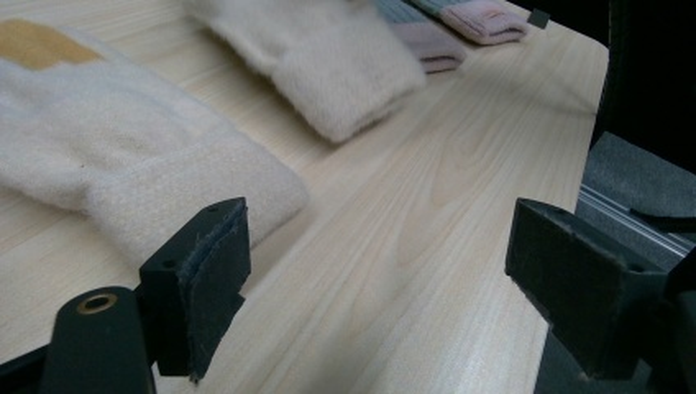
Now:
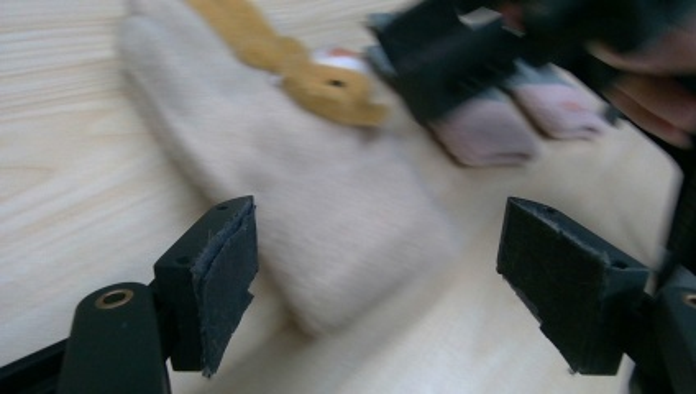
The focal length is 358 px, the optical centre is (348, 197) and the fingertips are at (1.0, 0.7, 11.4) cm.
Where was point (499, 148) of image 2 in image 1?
[429, 54]
